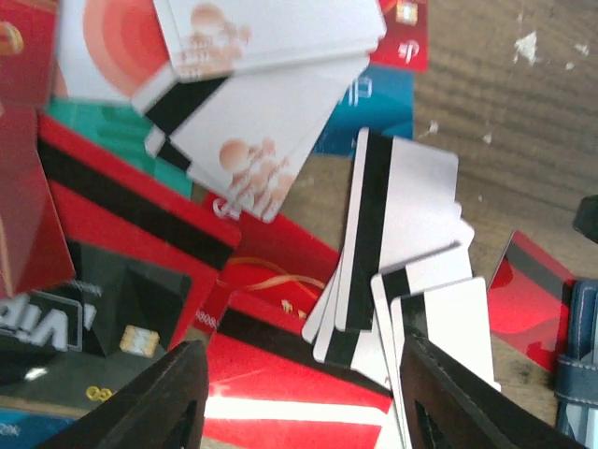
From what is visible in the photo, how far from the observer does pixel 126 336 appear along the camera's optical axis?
12.6 centimetres

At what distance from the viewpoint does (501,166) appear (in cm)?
18.5

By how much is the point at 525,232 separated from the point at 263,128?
146 millimetres

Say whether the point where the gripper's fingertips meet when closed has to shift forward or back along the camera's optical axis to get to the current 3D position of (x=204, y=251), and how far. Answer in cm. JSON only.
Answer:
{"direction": "forward", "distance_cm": 4.0}

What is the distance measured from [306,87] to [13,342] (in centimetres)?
13.7

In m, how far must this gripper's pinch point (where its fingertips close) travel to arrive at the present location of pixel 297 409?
0.06

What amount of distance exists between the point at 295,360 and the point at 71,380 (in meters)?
0.08

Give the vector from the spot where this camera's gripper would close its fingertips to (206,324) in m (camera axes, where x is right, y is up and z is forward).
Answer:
(-0.036, -0.001, 0.041)

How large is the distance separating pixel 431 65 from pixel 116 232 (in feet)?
0.51

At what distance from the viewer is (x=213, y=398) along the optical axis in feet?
0.45

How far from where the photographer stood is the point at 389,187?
0.16 meters

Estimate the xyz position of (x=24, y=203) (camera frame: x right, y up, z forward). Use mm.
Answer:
(-89, 8, 116)

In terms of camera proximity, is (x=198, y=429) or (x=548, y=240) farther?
(x=548, y=240)

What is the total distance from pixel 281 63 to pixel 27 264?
0.11m

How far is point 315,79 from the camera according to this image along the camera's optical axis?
0.491 feet

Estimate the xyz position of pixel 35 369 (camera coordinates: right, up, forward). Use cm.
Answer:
(-8.7, -4.6, 11.8)

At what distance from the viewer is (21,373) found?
117mm

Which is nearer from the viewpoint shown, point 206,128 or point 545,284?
point 206,128

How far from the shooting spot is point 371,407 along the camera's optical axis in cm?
15.7

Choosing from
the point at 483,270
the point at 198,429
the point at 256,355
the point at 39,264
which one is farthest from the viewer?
the point at 483,270

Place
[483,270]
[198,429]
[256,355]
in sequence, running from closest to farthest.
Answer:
[198,429], [256,355], [483,270]

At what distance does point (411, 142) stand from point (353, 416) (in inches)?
4.82

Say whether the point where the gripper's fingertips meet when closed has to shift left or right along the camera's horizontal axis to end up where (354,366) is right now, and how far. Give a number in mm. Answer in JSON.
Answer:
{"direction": "right", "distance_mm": 21}

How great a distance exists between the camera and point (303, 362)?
147 mm

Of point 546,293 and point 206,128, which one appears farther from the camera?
point 546,293

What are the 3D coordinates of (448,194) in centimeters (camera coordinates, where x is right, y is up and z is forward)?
(6.9, 1.6, 17.2)

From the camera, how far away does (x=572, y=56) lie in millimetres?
203
